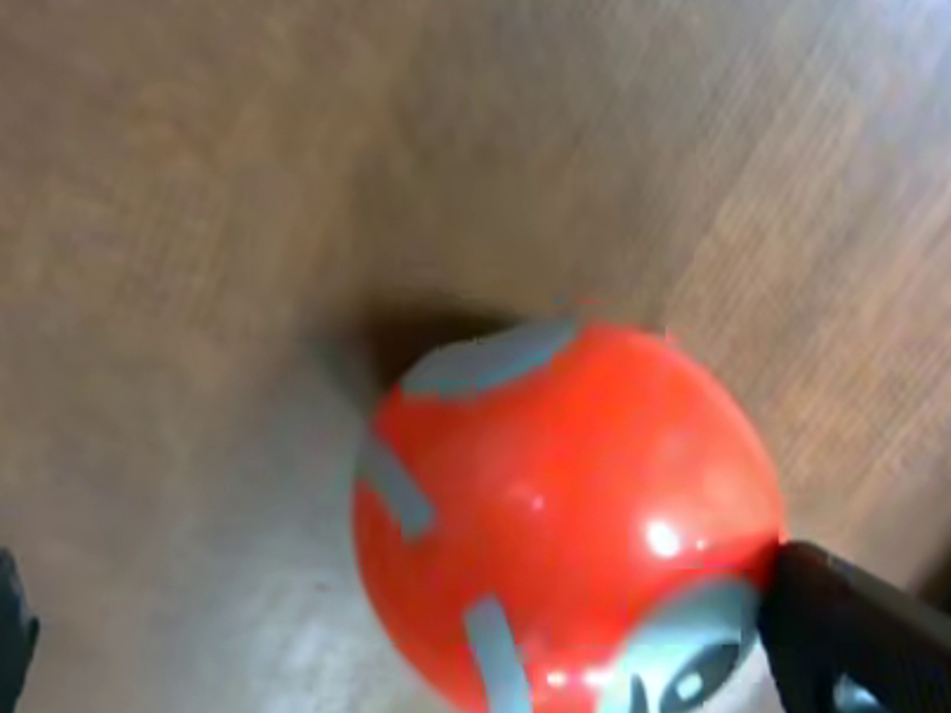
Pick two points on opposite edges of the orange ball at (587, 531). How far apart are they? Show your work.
True span ≈ 5.4 cm
Endpoints: (355, 531), (782, 531)
Apparent span = 782 - 355 = 427 px
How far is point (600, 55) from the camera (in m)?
0.114
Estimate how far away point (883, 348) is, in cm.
13.4
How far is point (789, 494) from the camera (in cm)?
14.5
